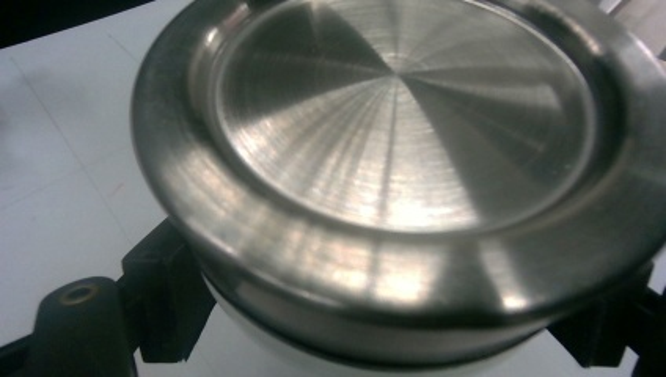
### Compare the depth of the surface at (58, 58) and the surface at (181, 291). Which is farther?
the surface at (58, 58)

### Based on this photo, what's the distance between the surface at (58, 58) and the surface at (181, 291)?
around 40.8 centimeters

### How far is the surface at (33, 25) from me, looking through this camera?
around 41.6 centimeters

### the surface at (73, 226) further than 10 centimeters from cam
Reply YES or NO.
YES

